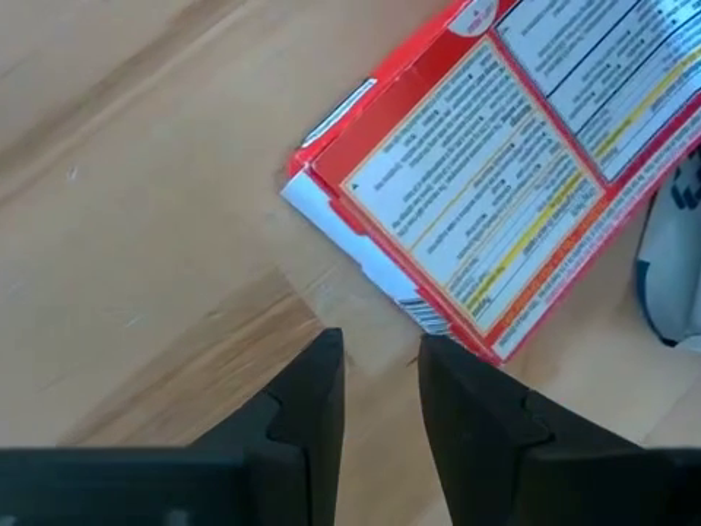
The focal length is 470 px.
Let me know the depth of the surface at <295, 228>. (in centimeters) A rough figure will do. 12 cm
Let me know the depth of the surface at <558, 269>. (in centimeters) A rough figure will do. 13 cm
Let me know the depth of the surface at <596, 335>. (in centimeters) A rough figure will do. 16 cm
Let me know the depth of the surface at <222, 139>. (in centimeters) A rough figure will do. 12 cm
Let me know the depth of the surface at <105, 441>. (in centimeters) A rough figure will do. 11 cm
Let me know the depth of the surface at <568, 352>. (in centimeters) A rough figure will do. 16 cm
